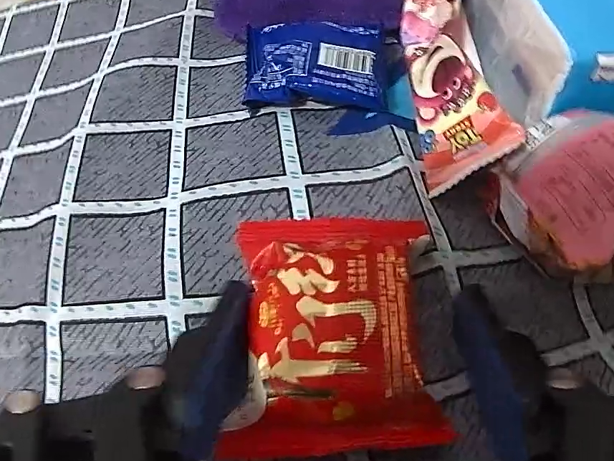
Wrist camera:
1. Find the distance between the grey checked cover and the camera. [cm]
around 14.5 cm
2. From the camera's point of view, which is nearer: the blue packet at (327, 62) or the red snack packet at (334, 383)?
the red snack packet
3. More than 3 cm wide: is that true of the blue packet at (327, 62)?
yes
